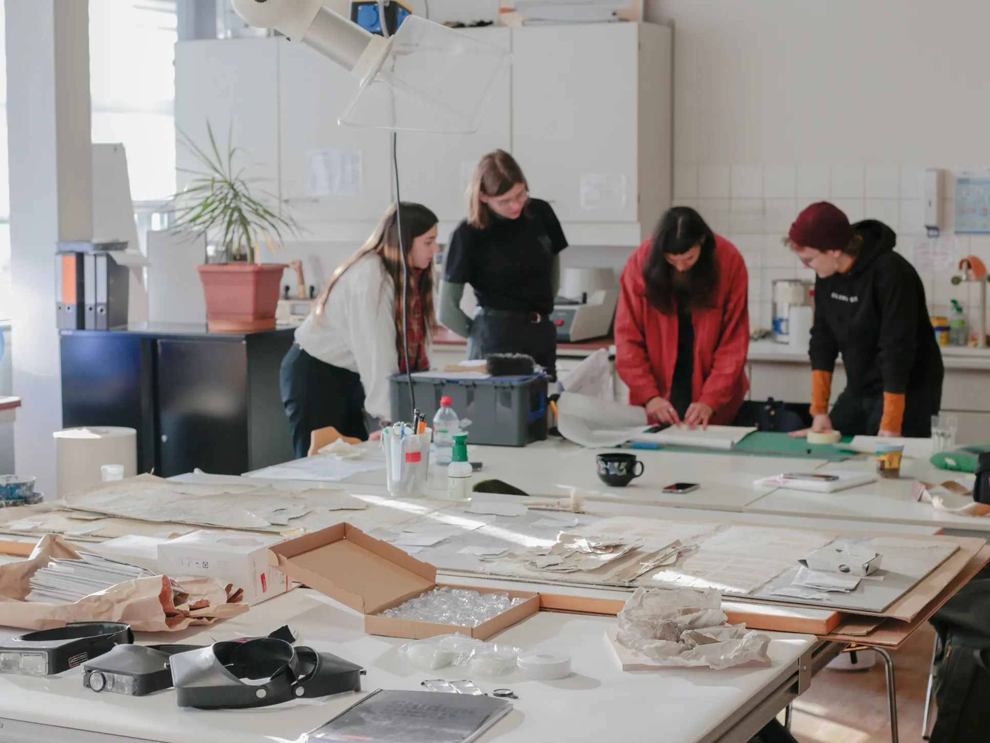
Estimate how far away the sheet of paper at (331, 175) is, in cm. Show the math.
Endpoints: (306, 173), (362, 173)
Real span ≈ 27.8 cm
Span in the image = 362 - 306 = 56 px
Focal length ≈ 1290 px
Depth = focal length * real span / span in the image = 1290 * 27.8 / 56 = 640.4 cm
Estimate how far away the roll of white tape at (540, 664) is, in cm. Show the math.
Endpoints: (517, 665), (570, 665)
Real span ≈ 7.2 cm
Span in the image = 570 - 517 = 53 px
Depth = focal length * real span / span in the image = 1290 * 7.2 / 53 = 175.2 cm
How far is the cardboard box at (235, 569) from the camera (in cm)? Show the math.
Endpoints: (157, 563), (296, 584)
Real span ≈ 23.4 cm
Span in the image = sqrt((296 - 157)^2 + (584 - 563)^2) = 141 px
Depth = focal length * real span / span in the image = 1290 * 23.4 / 141 = 214.1 cm
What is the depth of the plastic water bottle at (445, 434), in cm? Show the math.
Endpoints: (442, 396), (448, 463)
Real span ≈ 17.7 cm
Span in the image = sqrt((448 - 442)^2 + (463 - 396)^2) = 67 px
Depth = focal length * real span / span in the image = 1290 * 17.7 / 67 = 340.8 cm
